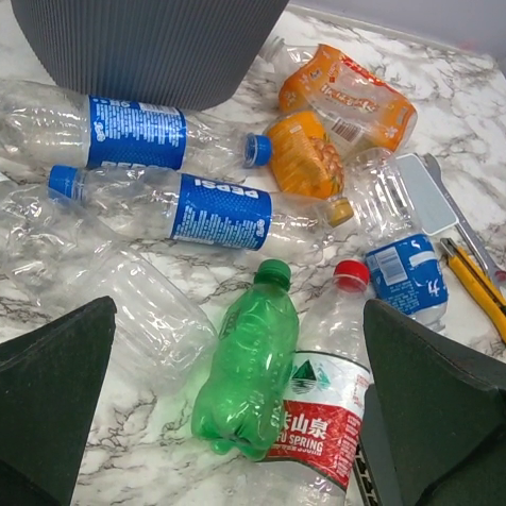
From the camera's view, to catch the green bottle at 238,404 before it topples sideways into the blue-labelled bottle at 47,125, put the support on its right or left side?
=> left
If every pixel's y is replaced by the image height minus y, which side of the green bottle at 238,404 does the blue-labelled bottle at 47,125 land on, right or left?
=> left
